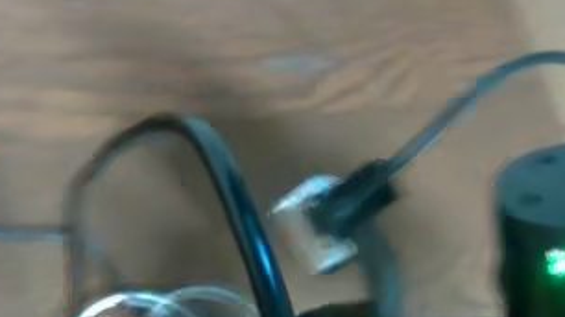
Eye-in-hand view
Query: the camera and pixel (307, 223) less than 40 centimetres apart? Answer yes or no.
Result: Yes
Query: How far back from the lens is pixel (117, 100)?
Result: ~38.2 centimetres
Query: Who's farther from the camera here, pixel (514, 238) or pixel (423, 234)?
Result: Pixel (423, 234)
